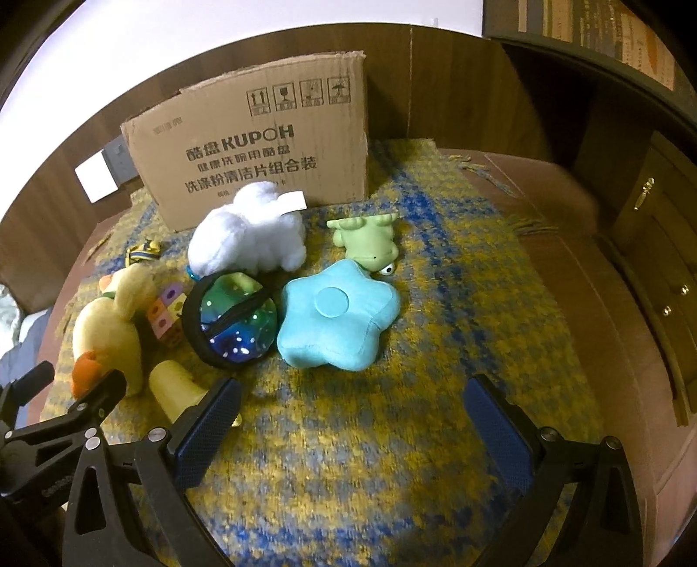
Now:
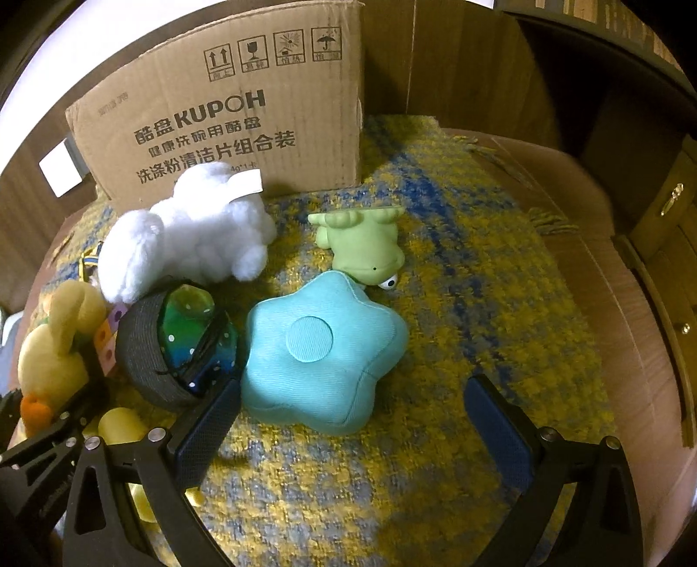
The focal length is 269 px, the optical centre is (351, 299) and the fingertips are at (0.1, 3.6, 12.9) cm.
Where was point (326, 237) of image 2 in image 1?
[340, 237]
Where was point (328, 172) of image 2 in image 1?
[342, 189]
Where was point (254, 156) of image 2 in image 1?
[284, 175]
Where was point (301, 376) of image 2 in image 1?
[326, 326]
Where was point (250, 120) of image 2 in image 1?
[282, 148]
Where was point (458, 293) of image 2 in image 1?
[441, 277]
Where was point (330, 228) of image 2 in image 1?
[343, 230]
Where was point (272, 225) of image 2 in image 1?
[304, 230]
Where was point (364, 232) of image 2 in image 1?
[367, 232]
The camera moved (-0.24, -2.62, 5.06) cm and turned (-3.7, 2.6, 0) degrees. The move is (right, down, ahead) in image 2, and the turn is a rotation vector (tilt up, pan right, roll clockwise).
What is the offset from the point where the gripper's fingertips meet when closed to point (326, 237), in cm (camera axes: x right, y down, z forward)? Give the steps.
In image 1: (340, 237)
Lens distortion: small
Without the rotation = (340, 237) rotated by (3.7, -2.6, 0) degrees = (327, 218)
Parallax in y = 218 - 237 = -19 px
Pixels from centre = 218 - 299 = -81 px
Depth = (focal length · move down - pixels from centre · move ahead) / parallax = (269 · (-2.62) - (-81) · 5.06) / (-19) = (-704.78 - (-409.86)) / (-19) = -294.92 / (-19) = 15.5 cm
Right of the camera = (x - centre x) · depth / focal length = (326 - 351) · 15.5 / 269 = -1.4 cm
Down from the camera = (y - centre y) · depth / focal length = (237 - 299) · 15.5 / 269 = -3.6 cm
Offset = (right, down, depth) - fingertips = (-1.4, -3.6, 15.5) - (0.1, 3.6, 12.9) = (-1.5, -7.2, 2.6) cm
Is that point where the fingertips would close? no
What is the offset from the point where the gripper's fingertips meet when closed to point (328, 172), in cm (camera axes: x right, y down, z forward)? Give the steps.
In image 1: (342, 189)
Lens distortion: small
Without the rotation = (342, 189) rotated by (3.7, -2.6, 0) degrees = (329, 168)
Parallax in y = 168 - 172 = -4 px, too small to triangulate
Estimated depth ≈ 18.7 cm
Right of the camera ≈ -1.8 cm
Down from the camera ≈ -9.6 cm
Offset = (right, down, depth) - fingertips = (-1.8, -9.6, 18.7) - (0.1, 3.6, 12.9) = (-1.9, -13.2, 5.8) cm
Is that point where the fingertips would close? no
